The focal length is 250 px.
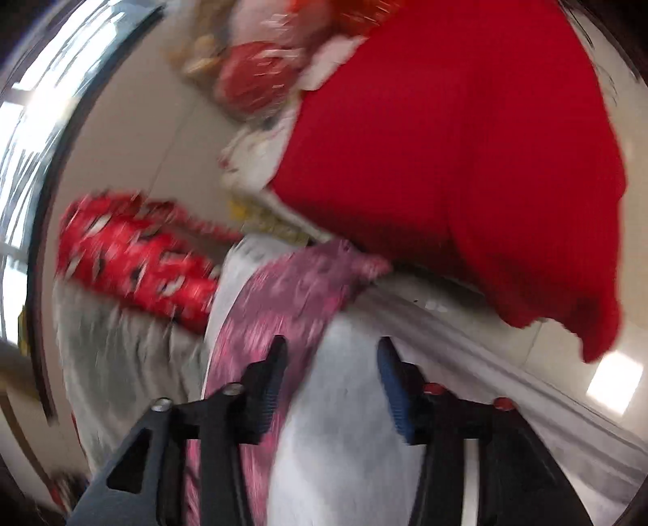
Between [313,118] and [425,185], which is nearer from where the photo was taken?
[425,185]

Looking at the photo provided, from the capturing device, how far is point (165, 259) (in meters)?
0.333

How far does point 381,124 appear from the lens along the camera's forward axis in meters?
0.193

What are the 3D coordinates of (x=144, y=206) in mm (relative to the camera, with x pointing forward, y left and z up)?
(356, 337, 125)

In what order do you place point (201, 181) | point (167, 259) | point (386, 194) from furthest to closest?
point (201, 181)
point (167, 259)
point (386, 194)

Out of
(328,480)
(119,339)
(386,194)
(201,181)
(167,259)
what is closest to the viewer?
(328,480)

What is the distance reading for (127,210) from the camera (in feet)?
1.044

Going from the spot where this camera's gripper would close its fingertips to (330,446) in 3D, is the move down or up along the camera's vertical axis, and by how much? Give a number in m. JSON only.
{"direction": "down", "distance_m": 0.085}

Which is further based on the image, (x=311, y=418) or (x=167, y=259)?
(x=167, y=259)

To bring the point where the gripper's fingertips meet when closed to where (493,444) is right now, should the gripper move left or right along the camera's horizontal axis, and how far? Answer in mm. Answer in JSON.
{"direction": "right", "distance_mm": 47}

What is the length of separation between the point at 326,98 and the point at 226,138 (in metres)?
0.480

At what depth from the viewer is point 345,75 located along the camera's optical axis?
0.259 metres

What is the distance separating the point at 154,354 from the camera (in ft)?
0.913

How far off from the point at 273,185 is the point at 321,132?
110mm

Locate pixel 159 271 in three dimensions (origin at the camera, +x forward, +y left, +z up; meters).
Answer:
(0.331, 0.266, 0.005)

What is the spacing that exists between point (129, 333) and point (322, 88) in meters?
0.460

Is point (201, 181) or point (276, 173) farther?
point (201, 181)

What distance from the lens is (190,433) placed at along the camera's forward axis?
0.061 meters

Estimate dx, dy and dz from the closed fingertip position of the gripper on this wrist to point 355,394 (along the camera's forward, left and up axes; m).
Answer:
(0.022, -0.018, -0.043)

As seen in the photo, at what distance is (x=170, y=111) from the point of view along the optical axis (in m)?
0.492

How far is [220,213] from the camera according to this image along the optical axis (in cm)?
65.9

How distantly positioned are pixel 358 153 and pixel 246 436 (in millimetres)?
228

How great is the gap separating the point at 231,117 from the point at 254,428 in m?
0.799

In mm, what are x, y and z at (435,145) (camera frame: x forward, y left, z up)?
(153, -80, 95)

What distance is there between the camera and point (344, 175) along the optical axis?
22.5cm

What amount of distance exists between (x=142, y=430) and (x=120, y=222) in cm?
38.7

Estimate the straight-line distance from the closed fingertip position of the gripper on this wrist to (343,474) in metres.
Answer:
0.102
